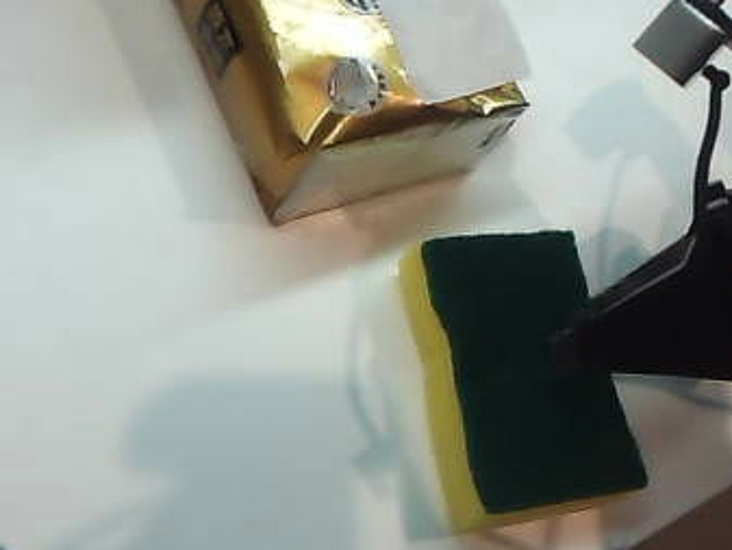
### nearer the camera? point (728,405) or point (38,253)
point (38,253)

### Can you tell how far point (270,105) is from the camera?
roughly 352 millimetres

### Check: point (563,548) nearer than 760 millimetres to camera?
yes

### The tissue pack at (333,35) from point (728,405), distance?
roughly 234 millimetres

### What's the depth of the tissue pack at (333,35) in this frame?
roughly 348 millimetres

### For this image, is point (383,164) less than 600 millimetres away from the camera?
yes

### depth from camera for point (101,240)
roughly 356 millimetres

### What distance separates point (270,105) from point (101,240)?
roughly 77 millimetres

